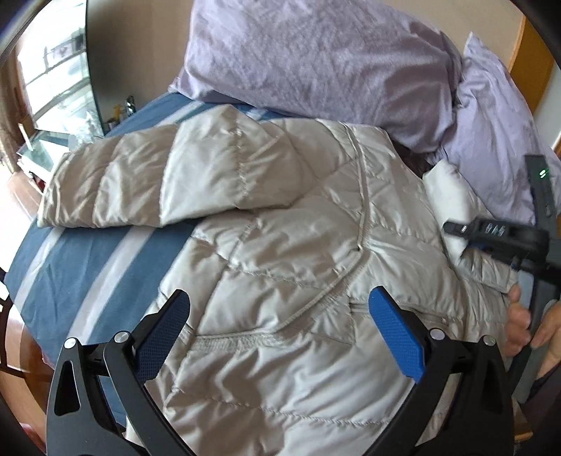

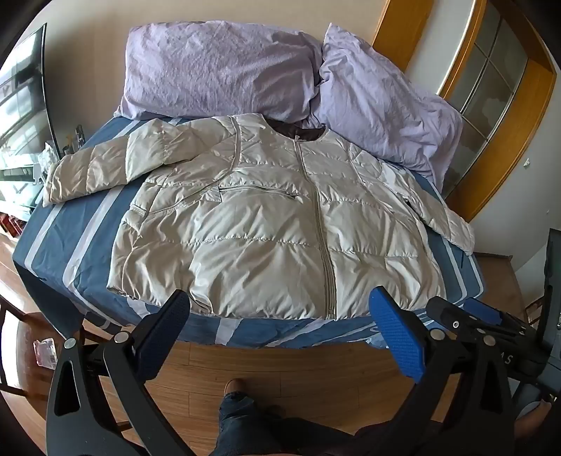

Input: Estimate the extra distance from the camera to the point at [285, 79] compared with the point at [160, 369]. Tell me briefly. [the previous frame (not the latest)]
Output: Estimated 22.4 cm.
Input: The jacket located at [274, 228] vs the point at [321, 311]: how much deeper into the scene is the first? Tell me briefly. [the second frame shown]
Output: 4.2 cm behind.
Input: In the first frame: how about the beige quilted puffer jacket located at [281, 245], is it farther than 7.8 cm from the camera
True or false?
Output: True.
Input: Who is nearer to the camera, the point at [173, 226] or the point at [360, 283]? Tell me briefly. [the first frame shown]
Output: The point at [360, 283] is nearer.
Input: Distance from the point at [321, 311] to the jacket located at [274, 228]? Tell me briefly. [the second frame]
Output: It's about 12.0 cm.
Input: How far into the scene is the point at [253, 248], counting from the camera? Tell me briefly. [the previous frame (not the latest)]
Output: Its depth is about 18.3 cm.
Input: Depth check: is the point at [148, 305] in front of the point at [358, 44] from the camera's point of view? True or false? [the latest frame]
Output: True.
